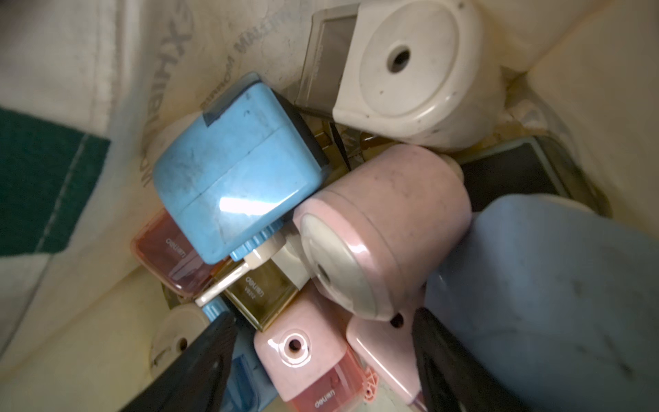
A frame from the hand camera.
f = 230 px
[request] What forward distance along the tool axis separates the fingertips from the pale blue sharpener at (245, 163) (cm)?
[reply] Something like 3.6 centimeters.
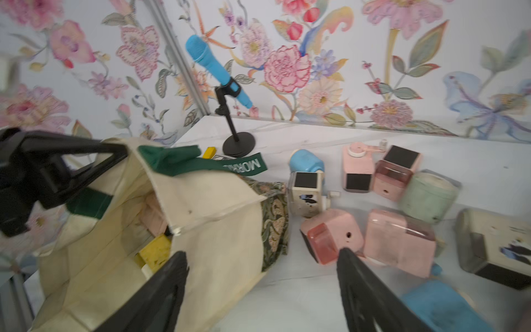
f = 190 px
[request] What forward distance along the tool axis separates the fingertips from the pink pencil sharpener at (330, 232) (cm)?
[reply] Something like 14.2 centimeters.
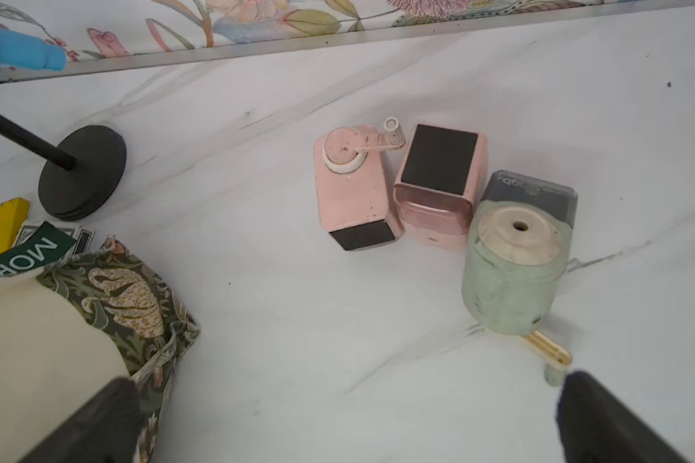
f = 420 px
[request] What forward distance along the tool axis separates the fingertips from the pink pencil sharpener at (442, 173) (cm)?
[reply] Something like 18.7 centimeters.
